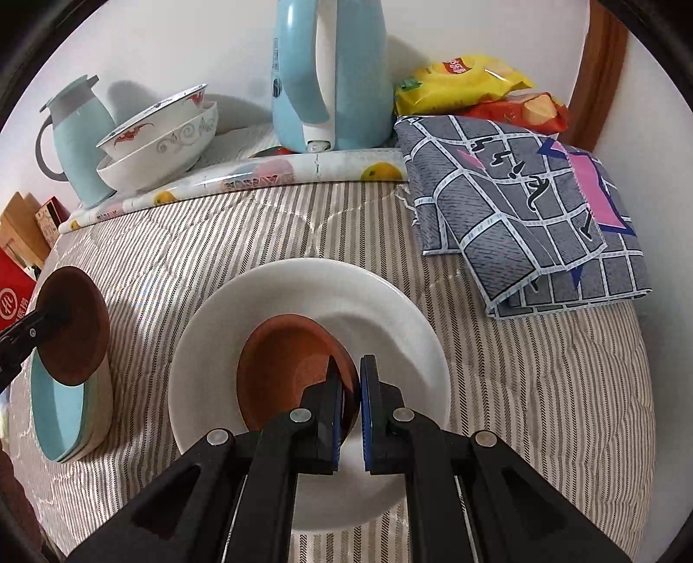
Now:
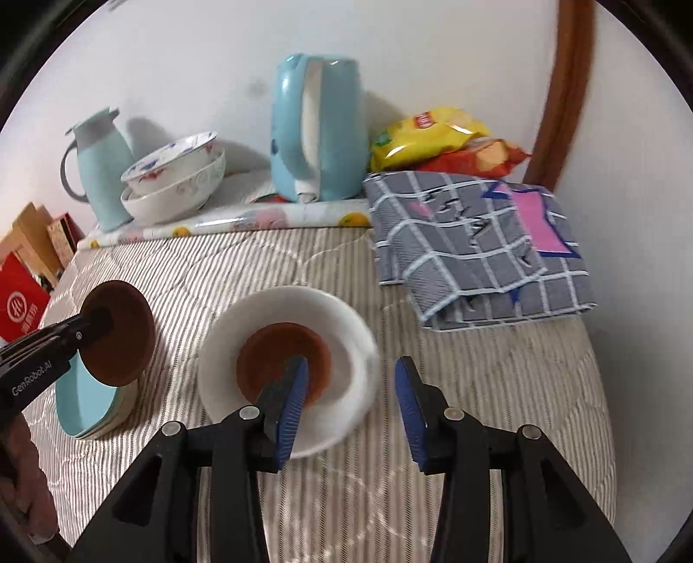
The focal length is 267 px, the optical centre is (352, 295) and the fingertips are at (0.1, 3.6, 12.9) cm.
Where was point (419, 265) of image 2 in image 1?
[482, 229]
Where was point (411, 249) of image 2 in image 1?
[470, 208]
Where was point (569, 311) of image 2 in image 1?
[627, 296]
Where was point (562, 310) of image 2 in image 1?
[621, 294]
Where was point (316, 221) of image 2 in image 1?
[332, 173]
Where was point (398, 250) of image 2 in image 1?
[450, 209]
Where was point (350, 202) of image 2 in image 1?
[374, 151]
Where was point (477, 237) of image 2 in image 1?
[535, 199]
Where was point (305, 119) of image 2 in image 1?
[318, 51]
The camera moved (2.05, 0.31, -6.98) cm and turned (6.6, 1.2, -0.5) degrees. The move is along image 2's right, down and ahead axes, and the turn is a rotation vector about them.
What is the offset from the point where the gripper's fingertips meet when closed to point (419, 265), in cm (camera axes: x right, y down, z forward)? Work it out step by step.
Same point in image 1: (482, 229)
Lens distortion: too large to triangulate
Depth by eye ≈ 21.8 cm
Right of the camera = (x - centre x) × depth / focal length = (419 - 352) × 21.8 / 267 = 5.5 cm
Down from the camera = (y - centre y) × depth / focal length = (265 - 295) × 21.8 / 267 = -2.4 cm
Offset = (right, down, depth) - fingertips = (5.5, -2.4, 21.8) - (0.1, 3.6, 12.9) = (5.4, -6.0, 8.9) cm
Would closing now pinch that exact spot? no
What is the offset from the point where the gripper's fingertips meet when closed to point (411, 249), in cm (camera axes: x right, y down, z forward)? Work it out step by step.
Same point in image 1: (470, 208)
Lens distortion: too large to triangulate
Depth by eye ≈ 22.7 cm
Right of the camera ≈ 5.2 cm
Down from the camera ≈ -4.0 cm
Offset = (right, down, depth) - fingertips = (5.2, -4.0, 22.7) - (0.1, 3.6, 12.9) = (5.1, -7.6, 9.8) cm
Would closing now pinch that exact spot? no
